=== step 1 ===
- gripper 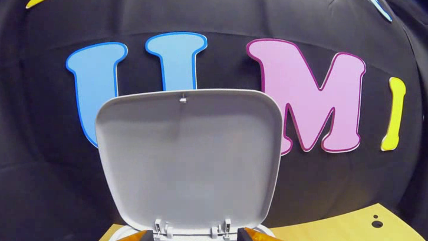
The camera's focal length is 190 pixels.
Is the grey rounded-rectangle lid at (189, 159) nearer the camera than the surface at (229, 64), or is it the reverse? The grey rounded-rectangle lid at (189, 159)
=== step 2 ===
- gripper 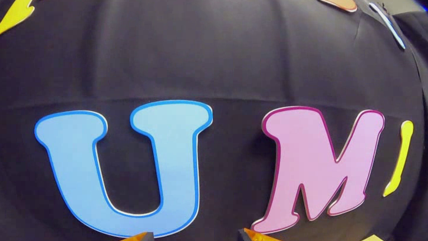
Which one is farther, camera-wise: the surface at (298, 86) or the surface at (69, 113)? The surface at (298, 86)
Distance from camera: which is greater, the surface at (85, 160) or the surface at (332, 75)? The surface at (332, 75)
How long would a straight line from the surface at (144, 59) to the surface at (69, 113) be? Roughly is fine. About 0.17m
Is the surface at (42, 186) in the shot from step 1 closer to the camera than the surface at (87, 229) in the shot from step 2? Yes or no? No
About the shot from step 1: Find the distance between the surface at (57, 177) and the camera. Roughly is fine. About 0.41m
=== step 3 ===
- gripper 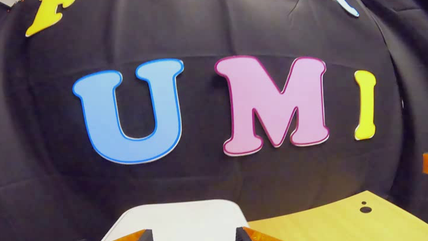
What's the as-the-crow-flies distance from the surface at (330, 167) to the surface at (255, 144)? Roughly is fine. About 0.34m
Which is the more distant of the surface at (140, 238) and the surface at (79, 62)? The surface at (79, 62)
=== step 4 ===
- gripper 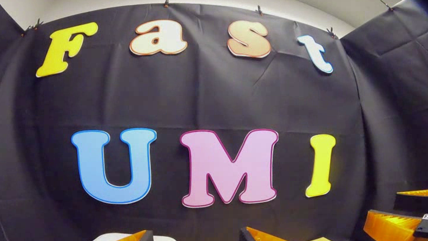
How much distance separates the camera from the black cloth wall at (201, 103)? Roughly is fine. About 0.67m
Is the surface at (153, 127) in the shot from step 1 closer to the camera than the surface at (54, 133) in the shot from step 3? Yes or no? Yes
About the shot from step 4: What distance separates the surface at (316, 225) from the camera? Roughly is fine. About 0.67m
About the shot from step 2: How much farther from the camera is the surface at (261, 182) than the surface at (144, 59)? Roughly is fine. About 0.05m
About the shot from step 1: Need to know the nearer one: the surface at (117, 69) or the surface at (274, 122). The surface at (274, 122)
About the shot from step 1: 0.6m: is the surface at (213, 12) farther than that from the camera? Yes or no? No
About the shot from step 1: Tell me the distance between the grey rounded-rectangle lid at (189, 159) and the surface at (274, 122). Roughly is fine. About 0.10m
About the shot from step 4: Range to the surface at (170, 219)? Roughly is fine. About 0.60m
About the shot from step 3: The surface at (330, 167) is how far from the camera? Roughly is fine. About 0.59m
